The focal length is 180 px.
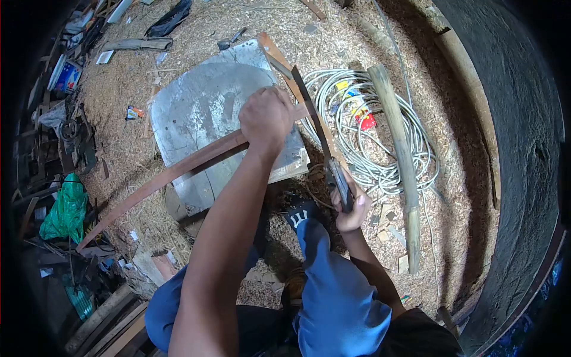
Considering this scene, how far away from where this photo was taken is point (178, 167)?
1.111 ft

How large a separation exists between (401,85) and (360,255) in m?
0.531

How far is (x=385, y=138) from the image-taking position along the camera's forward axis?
1.723 ft

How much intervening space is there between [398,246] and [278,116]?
0.650 metres

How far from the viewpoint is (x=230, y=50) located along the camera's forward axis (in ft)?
1.006

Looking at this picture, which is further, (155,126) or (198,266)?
(155,126)

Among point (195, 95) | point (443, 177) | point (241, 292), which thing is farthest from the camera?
point (241, 292)

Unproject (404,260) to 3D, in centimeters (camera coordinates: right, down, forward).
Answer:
(46.6, 32.0, 60.9)

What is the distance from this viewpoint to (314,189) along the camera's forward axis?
0.546 meters

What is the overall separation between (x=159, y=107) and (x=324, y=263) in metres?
0.494

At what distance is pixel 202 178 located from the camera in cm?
36.8

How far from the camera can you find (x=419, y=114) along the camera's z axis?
1.528ft

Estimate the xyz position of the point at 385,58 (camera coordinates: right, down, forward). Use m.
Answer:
(0.305, -0.412, 0.440)

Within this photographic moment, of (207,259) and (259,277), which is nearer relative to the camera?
(207,259)

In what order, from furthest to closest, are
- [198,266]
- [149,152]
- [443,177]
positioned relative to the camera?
[149,152] > [443,177] > [198,266]

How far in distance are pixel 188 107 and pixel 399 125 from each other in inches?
20.37

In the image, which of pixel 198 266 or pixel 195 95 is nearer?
pixel 198 266

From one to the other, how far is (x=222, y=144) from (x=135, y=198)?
1.002 ft

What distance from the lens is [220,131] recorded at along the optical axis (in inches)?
13.69

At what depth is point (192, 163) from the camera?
1.125ft

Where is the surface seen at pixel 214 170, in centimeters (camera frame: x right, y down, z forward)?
(-16.6, -2.8, 36.6)

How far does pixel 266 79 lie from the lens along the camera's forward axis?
32.7 centimetres

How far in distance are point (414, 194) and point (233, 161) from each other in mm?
512
